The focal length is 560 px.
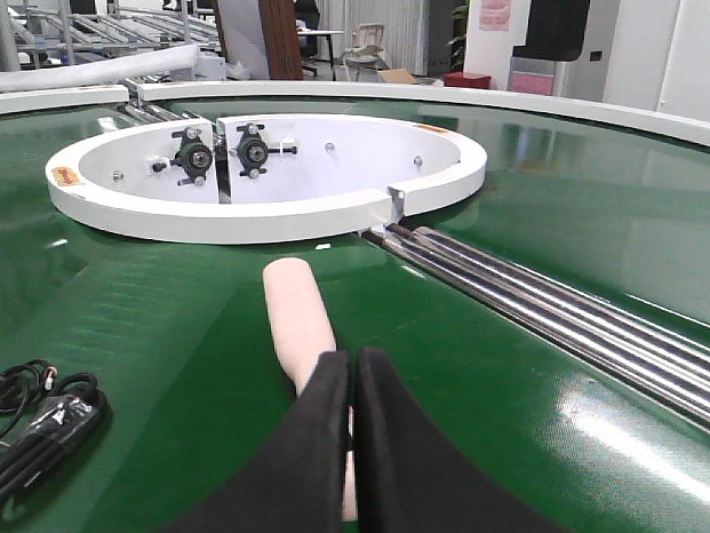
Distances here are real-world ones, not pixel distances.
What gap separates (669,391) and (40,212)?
0.69 m

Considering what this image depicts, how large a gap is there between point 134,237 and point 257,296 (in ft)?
0.66

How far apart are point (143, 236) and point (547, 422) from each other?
1.479 ft

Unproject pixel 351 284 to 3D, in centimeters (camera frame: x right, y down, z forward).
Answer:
(-0.3, 1.7, 54.1)

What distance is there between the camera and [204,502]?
0.215 ft

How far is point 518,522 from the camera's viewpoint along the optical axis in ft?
0.20

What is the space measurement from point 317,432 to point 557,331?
42.3 cm

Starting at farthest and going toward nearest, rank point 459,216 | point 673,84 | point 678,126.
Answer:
point 673,84 > point 678,126 > point 459,216

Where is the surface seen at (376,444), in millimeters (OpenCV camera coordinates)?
(3, 25, 82)

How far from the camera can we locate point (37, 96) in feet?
4.25

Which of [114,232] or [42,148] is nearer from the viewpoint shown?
[114,232]

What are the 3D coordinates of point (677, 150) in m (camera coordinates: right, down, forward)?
(0.590, -0.213, 1.045)

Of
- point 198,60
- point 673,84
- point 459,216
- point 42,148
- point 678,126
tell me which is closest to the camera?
point 459,216

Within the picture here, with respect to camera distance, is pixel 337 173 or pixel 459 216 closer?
pixel 459 216

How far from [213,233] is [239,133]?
52.7 cm

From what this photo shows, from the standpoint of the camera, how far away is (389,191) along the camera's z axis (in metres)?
0.68

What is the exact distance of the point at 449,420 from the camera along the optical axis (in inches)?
14.53

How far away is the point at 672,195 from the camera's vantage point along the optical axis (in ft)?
2.65

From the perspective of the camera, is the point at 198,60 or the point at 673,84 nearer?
the point at 198,60

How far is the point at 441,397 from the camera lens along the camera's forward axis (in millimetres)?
389

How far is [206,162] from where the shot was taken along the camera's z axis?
1034mm

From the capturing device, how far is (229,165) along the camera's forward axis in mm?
1091

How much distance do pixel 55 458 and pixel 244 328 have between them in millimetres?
173
